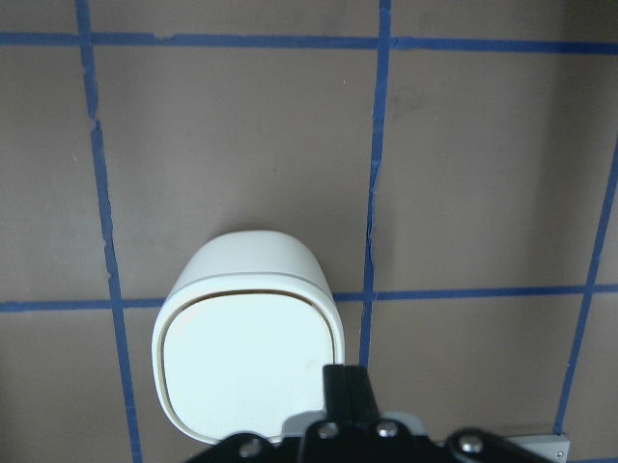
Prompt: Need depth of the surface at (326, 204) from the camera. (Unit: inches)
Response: Around 16.2 in

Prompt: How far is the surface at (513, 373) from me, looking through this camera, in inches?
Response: Around 19.2 in

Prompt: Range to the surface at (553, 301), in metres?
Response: Around 0.464 m

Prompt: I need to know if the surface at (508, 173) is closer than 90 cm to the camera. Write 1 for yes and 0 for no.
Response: 1

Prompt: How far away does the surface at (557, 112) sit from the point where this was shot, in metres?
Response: Around 0.402 m

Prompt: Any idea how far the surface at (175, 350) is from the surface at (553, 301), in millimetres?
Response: Around 381 mm

